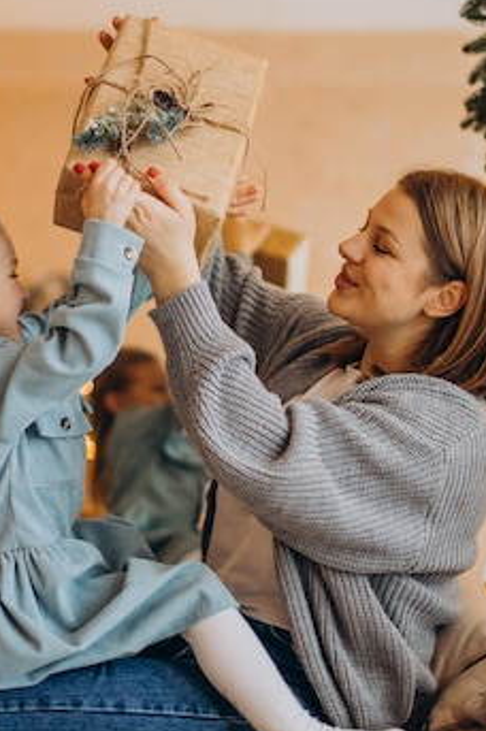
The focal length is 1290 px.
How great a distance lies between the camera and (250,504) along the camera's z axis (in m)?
1.60

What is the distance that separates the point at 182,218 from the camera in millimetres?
1635

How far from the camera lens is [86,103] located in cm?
170

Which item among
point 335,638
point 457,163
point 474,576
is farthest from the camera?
point 457,163

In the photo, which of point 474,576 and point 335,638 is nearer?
point 335,638

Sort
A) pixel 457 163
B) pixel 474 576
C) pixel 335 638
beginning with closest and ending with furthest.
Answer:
pixel 335 638 → pixel 474 576 → pixel 457 163

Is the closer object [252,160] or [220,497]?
[220,497]

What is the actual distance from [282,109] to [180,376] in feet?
3.62

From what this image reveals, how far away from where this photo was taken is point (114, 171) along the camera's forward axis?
162 cm

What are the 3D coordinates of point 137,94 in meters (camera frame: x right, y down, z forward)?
(-0.14, -0.36, 1.68)

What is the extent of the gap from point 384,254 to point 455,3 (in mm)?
906

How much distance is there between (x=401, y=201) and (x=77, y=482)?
60 cm

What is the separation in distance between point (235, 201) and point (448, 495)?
22.5 inches

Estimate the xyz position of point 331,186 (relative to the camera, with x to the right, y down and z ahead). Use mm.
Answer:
(177, -357, 2568)

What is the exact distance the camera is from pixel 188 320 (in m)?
1.64

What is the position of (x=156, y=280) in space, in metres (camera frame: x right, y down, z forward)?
(-0.11, -0.11, 1.65)

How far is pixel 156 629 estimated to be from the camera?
1567mm

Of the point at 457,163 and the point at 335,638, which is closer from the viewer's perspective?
the point at 335,638

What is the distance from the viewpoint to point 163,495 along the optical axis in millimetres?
2792

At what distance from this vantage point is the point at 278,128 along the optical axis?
8.50ft

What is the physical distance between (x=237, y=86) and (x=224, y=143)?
0.28ft

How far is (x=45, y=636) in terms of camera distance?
1.55m

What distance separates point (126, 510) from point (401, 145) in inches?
37.8
